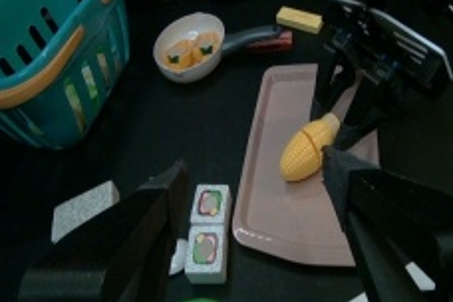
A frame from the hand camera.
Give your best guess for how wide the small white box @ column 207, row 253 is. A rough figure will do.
The span of the small white box @ column 207, row 253 from edge to edge is 4cm.

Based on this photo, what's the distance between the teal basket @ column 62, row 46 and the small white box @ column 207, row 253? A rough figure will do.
Straight-line distance, the teal basket @ column 62, row 46 to the small white box @ column 207, row 253: 26cm.

